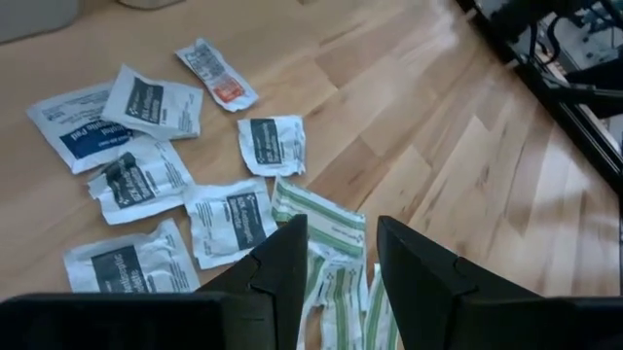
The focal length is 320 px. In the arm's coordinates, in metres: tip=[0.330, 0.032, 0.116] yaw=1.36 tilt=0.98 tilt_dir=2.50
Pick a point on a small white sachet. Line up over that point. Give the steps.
Small white sachet: pixel (137, 262)
Spot straight below the gripper: (236, 284)
Gap right in the picture ~ -0.055 m
Gap up in the picture ~ 0.006 m
Picture right, in the arm's axes = (cos(yaw), sin(yaw)) = (cos(1.36), sin(1.36)) = (0.209, 0.978)
Picture up, in the arm's axes = (-sin(yaw), cos(yaw)) = (-0.978, 0.209)
Move = gap right * picture right + gap up * picture up = -0.055 * (0.209, 0.978) + 0.006 * (-0.978, 0.209) = (-0.017, -0.053) m
Goal = tip + move = (0.330, 0.032) + (-0.017, -0.053) = (0.313, -0.021) m
Distance to move = sqrt((-0.017)**2 + (-0.053)**2) = 0.056 m
Already lined up (within 0.02 m)? 0.056 >= 0.02, so no
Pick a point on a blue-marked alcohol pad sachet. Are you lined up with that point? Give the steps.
Blue-marked alcohol pad sachet: pixel (85, 137)
Spot straight below the gripper: (236, 284)
Gap right in the picture ~ -0.099 m
Gap up in the picture ~ 0.071 m
Picture right, in the arm's axes = (cos(yaw), sin(yaw)) = (cos(1.36), sin(1.36)) = (0.209, 0.978)
Picture up, in the arm's axes = (-sin(yaw), cos(yaw)) = (-0.978, 0.209)
Move = gap right * picture right + gap up * picture up = -0.099 * (0.209, 0.978) + 0.071 * (-0.978, 0.209) = (-0.090, -0.082) m
Goal = tip + move = (0.330, 0.032) + (-0.090, -0.082) = (0.240, -0.050) m
Distance to move = sqrt((-0.090)**2 + (-0.082)**2) = 0.122 m
Lined up (within 0.02 m)? 0.122 >= 0.02, so no
